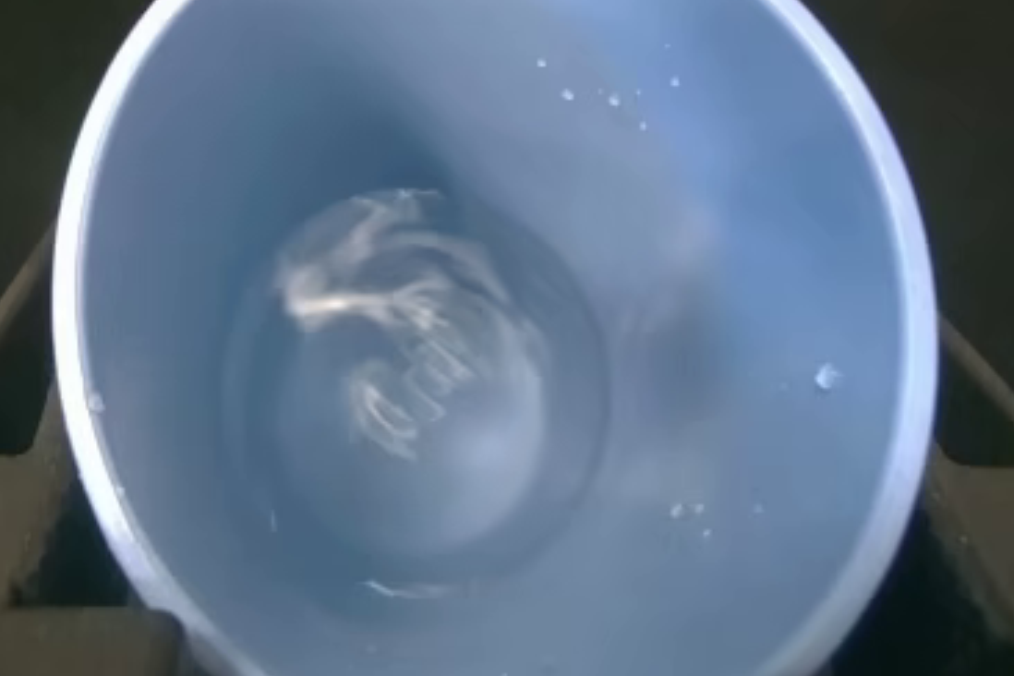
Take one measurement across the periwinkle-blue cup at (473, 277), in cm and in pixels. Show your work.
Physical size ~ 7.3 cm
Edge pixels: (56, 274), (932, 281)
Size in pixels = sqrt((932 - 56)**2 + (281 - 274)**2) = 876 px
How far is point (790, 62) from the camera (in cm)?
8.4
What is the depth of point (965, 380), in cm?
8.5
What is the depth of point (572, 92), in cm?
10.8
